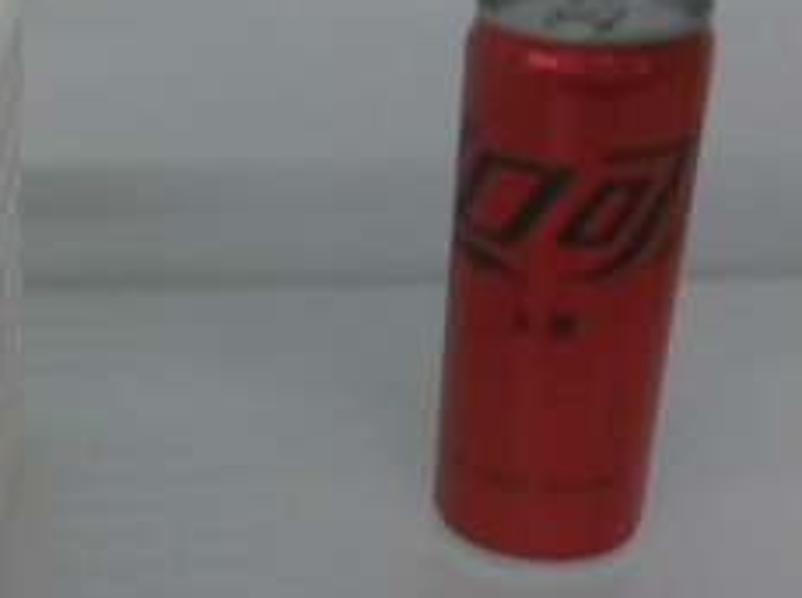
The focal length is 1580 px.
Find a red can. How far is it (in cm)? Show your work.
Pixel: (590, 36)
Endpoints: (453, 254), (676, 272)
Size in pixels = sqrt((676 - 453)**2 + (272 - 254)**2) = 224 px
Physical size ~ 5.3 cm
Depth = focal length * physical size / size in pixels = 1580 * 5.3 / 224 = 37.4 cm
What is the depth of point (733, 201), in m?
0.61
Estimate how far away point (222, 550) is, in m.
0.44
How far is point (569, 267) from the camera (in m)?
0.38
